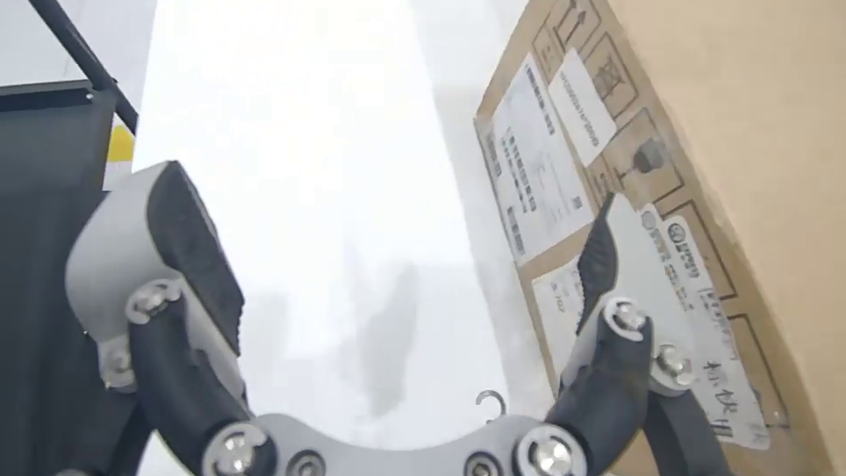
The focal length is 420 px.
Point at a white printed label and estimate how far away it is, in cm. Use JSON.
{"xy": [721, 387], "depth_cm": 14.1}
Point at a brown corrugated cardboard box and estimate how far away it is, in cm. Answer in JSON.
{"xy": [733, 23], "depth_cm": 16.9}
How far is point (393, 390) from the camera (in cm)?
23.9
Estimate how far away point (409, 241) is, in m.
0.281
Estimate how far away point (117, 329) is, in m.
0.080
